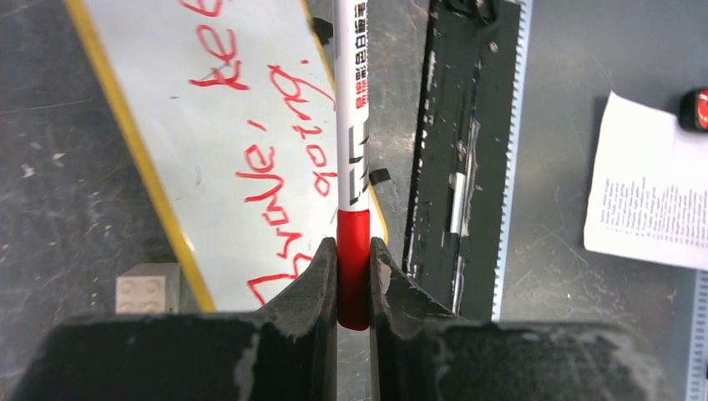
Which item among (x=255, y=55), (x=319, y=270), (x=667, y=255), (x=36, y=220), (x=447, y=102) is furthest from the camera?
(x=667, y=255)

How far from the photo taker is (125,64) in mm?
185

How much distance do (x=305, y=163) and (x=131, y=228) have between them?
0.176m

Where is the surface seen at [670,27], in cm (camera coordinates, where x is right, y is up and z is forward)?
(44.5, 24.9, 51.3)

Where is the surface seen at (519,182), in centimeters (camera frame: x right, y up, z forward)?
(19.6, 2.3, 44.1)

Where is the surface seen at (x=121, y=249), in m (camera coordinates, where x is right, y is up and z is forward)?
(-0.214, -0.043, 0.322)

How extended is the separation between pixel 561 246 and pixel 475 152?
171mm

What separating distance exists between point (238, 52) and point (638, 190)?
1.754 feet

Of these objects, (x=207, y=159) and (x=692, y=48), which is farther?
(x=692, y=48)

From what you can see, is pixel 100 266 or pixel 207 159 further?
pixel 100 266

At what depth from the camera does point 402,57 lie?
15.71 inches

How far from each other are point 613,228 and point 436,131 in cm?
28.7

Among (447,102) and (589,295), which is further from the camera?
(589,295)

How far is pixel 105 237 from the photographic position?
31.9 centimetres

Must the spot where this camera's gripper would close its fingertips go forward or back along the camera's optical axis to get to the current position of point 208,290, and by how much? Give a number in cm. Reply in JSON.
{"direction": "forward", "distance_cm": 4.6}

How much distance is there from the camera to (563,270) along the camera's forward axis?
0.460 meters

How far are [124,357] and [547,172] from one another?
0.495 m

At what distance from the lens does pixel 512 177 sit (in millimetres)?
438

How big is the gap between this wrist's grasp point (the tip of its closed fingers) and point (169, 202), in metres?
0.107

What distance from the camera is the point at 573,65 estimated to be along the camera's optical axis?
0.465 metres

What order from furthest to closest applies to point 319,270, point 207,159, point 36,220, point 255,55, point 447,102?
point 447,102, point 36,220, point 255,55, point 207,159, point 319,270

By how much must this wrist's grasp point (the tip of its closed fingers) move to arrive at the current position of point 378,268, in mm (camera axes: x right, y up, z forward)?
(8, -1, -41)

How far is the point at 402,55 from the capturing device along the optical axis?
15.71 inches

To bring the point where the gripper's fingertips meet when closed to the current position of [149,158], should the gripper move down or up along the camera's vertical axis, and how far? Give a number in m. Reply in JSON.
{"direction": "up", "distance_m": 0.041}

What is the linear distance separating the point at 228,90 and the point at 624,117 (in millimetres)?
515

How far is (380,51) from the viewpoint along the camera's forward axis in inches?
15.42

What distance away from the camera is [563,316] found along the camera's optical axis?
46.0cm
